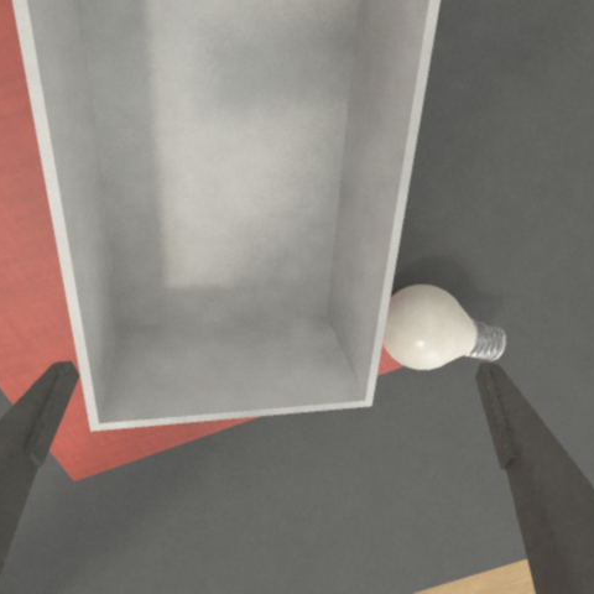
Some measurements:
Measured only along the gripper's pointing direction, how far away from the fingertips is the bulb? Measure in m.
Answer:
About 0.115 meters.
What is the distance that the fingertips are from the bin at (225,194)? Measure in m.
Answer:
Looks like 0.169 meters.
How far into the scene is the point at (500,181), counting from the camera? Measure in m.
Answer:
The point at (500,181) sits about 0.314 meters away.
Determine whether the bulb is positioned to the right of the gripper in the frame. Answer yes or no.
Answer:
Yes.
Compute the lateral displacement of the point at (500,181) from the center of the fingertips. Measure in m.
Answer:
0.127 meters to the right or so.
